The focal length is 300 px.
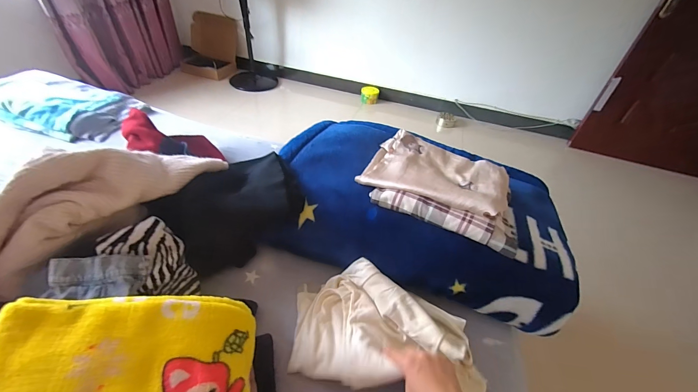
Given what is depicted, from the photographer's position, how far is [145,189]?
0.56 meters

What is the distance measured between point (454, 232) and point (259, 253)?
0.41 metres

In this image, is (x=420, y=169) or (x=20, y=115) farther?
(x=20, y=115)

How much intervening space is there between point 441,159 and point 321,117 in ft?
6.69

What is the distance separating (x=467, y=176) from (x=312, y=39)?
2294 mm

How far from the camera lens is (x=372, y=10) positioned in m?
2.34

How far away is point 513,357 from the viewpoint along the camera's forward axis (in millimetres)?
594

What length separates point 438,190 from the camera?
1.891ft

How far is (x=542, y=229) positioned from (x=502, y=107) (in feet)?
7.12

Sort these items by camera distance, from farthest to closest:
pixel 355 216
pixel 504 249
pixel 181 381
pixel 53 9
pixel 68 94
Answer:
pixel 53 9 > pixel 68 94 > pixel 355 216 > pixel 504 249 > pixel 181 381

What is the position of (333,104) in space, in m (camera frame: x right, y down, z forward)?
(-0.144, -0.834, 2.750)

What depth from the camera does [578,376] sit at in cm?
163.8

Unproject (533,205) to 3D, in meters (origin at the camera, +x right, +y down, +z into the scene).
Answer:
(0.436, 0.022, 0.711)

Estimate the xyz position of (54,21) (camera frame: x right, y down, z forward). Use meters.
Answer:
(-1.739, -1.030, 1.775)

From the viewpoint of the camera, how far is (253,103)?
8.482 feet

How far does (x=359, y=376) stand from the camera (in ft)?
1.48

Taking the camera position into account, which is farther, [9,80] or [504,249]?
[9,80]

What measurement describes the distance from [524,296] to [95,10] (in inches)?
110.60

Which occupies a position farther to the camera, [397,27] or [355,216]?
[397,27]

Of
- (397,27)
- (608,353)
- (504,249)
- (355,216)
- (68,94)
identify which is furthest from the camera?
(397,27)

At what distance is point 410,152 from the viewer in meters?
0.73

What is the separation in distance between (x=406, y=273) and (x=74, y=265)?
1.864 ft

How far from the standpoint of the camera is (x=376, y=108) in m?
2.56
